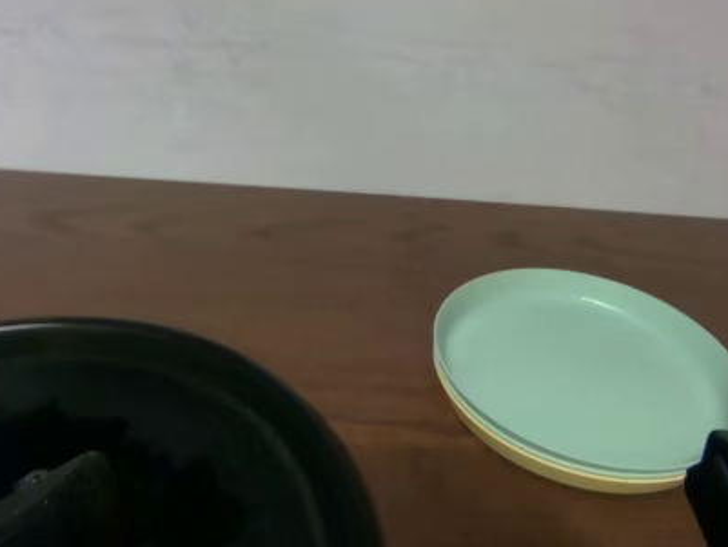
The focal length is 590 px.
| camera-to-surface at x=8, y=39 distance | 566 millimeters |
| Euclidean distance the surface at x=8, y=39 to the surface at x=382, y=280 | 426 millimeters |
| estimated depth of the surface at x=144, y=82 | 579 millimeters |
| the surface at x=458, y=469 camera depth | 308 millimeters |
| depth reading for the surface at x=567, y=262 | 516 millimeters |
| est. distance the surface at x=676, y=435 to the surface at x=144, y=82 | 542 millimeters |
